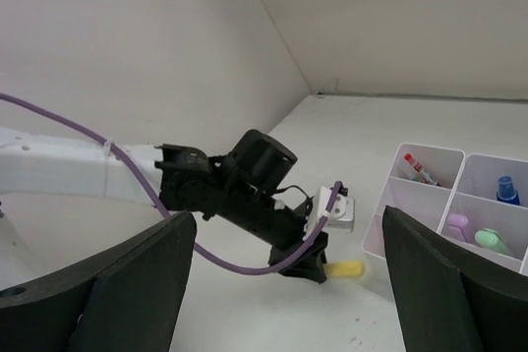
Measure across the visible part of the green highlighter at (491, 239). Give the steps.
Real size ≈ 3.4 cm
Edge pixels: (476, 233), (507, 246)
Size in pixels = √((507 - 476)² + (246 - 233)²) = 34 px
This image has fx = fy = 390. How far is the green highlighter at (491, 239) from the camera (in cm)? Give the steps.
Distance = focal length · real size / size in pixels = 390 · 3.4 / 34 = 39.0 cm
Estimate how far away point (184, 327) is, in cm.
63.8
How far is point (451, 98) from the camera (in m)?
0.810
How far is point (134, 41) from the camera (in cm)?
82.0
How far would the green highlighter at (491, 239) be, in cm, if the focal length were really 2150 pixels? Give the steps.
Distance = focal length · real size / size in pixels = 2150 · 3.4 / 34 = 215.0 cm
